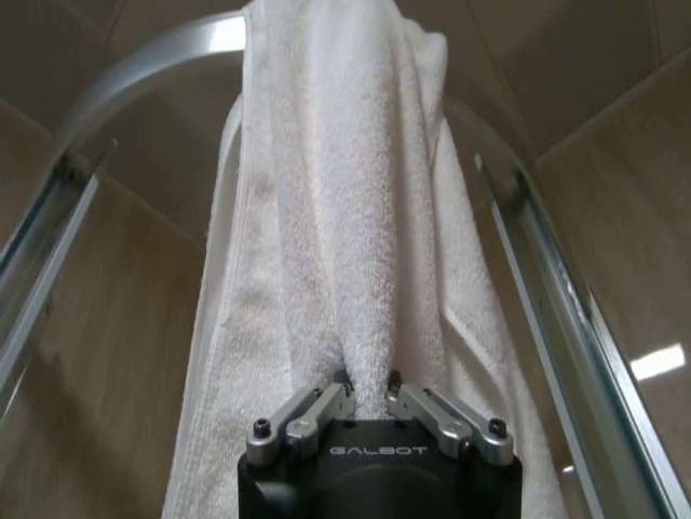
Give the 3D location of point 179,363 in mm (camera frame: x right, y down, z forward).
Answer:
(-451, 199, 930)

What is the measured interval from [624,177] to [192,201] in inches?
44.01

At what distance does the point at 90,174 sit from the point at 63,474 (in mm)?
492

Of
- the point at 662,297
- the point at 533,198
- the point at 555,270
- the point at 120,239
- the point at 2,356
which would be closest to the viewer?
the point at 2,356

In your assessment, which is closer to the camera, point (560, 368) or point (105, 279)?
point (560, 368)

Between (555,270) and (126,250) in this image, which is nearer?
(555,270)

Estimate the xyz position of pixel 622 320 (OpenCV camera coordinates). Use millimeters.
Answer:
(571, 90, 733)

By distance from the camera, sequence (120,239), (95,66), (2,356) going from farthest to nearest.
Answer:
1. (120,239)
2. (95,66)
3. (2,356)

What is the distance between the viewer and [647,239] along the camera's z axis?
2.484 feet

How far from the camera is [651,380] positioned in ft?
2.178

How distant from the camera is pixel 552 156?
3.184 feet

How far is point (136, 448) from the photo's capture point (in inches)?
30.94

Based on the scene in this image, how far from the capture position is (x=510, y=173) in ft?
1.747

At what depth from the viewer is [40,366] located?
2.318ft

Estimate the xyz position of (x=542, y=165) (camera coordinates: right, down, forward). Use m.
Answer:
(0.542, -0.205, 0.987)

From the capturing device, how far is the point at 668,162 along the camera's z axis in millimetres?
781

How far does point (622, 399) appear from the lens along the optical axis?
354 millimetres

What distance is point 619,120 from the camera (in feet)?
2.919

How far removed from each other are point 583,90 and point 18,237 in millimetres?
1115

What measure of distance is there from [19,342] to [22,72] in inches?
27.94

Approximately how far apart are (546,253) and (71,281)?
0.959m

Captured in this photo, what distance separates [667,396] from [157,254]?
3.904 ft

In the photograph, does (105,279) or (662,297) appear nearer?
(662,297)
